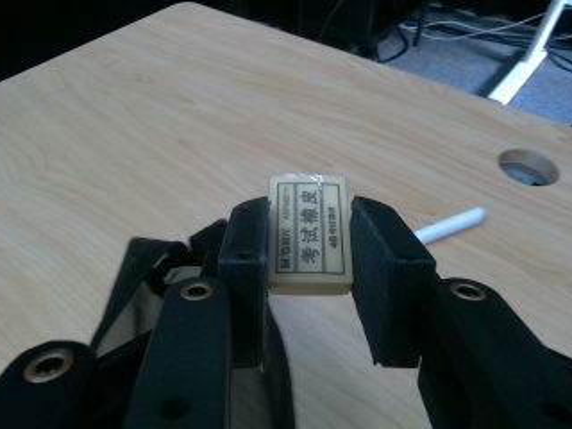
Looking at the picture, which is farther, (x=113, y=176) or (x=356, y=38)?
(x=356, y=38)

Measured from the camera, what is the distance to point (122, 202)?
33.0cm

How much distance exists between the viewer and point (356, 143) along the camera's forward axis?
0.378 metres

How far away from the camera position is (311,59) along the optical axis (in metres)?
0.487

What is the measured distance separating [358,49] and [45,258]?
1582mm

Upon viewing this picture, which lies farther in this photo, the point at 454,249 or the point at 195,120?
the point at 195,120

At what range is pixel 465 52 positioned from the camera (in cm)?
169.0

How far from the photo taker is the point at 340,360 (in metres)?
0.241

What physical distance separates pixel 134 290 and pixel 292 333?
0.105 m

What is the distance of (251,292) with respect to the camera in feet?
0.246

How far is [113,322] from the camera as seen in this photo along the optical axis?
0.202 meters

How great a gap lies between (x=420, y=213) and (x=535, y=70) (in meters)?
1.637

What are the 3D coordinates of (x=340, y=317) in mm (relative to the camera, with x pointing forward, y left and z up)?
(259, -36, -68)

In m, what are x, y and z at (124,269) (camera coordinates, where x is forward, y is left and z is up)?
(0.213, 0.090, -0.030)

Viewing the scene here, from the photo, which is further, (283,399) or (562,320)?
(562,320)

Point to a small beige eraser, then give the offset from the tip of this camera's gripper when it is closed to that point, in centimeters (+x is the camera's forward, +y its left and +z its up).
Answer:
[308,229], offset (-1.6, -0.1, 0.3)

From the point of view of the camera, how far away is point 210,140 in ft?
1.261
